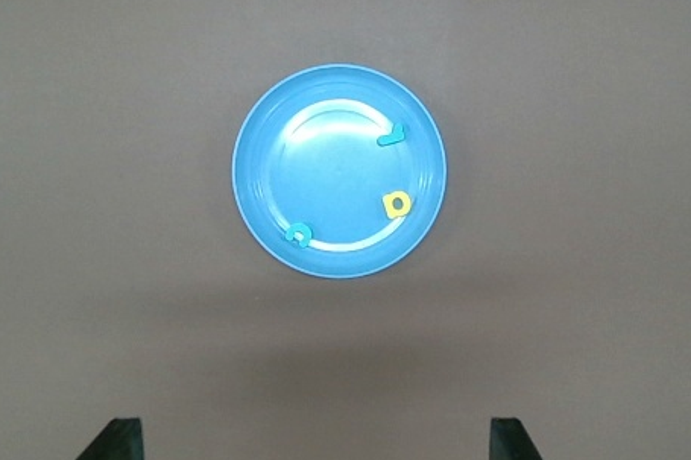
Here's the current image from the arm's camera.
How far above or below the gripper's pointing line is the blue plate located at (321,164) in the wrist camera image? Tell me briefly.
Looks like 6.9 centimeters up.
How far forward until the jaws are level with the blue plate? Answer in a sentence.
The blue plate is 40.6 centimeters ahead.
